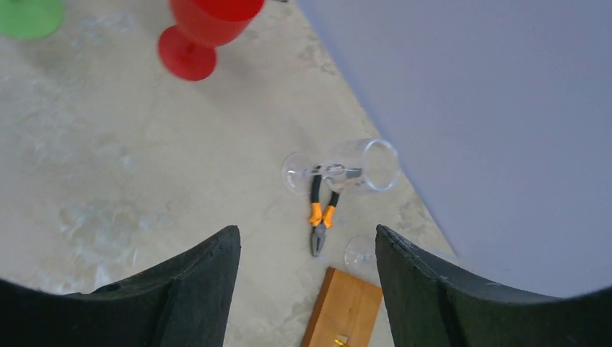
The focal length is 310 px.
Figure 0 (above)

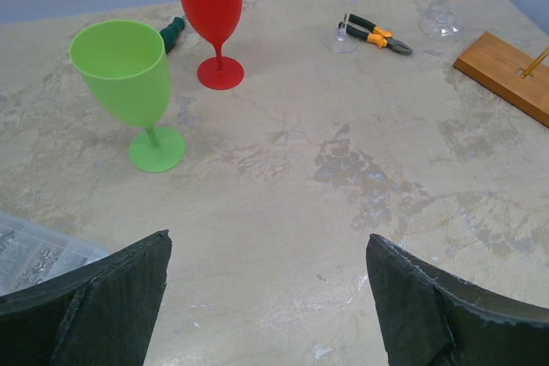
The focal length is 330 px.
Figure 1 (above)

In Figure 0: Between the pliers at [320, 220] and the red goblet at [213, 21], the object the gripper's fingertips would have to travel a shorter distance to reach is the red goblet.
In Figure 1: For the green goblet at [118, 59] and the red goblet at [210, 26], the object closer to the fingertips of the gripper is the green goblet.
